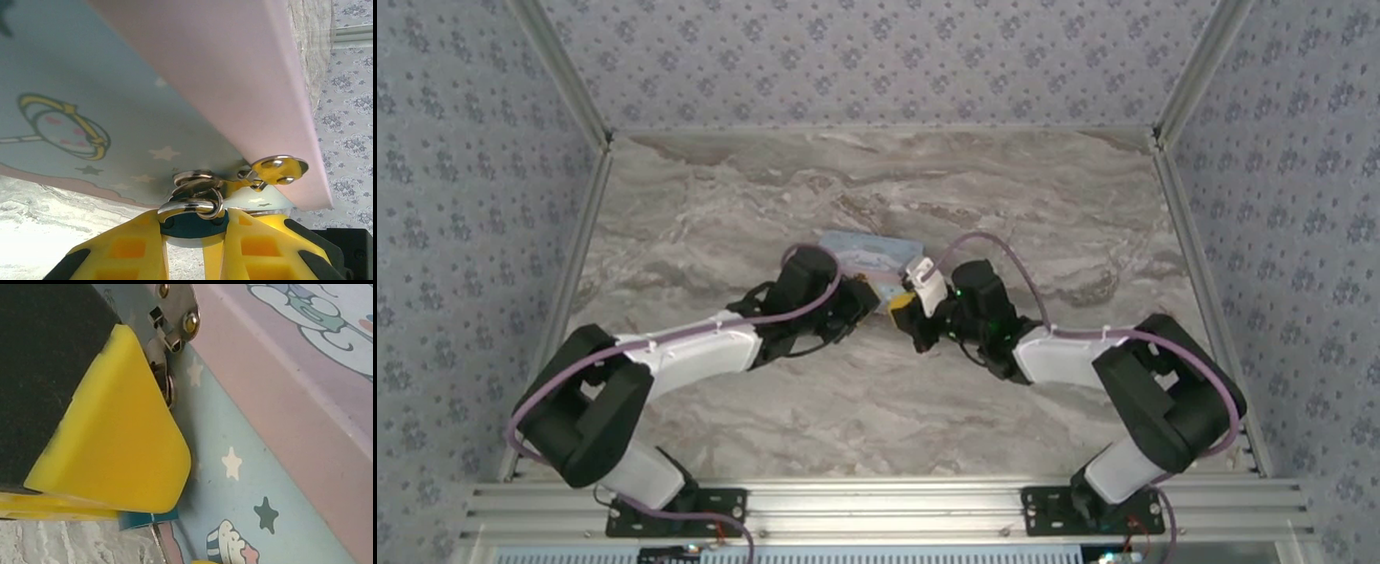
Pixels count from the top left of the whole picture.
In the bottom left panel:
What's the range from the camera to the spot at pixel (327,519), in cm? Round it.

7

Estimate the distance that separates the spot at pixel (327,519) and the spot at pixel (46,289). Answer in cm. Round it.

6

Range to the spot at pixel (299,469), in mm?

77

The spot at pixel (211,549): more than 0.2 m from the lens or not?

no

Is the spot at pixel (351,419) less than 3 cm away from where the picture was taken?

no

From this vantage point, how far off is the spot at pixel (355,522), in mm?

68

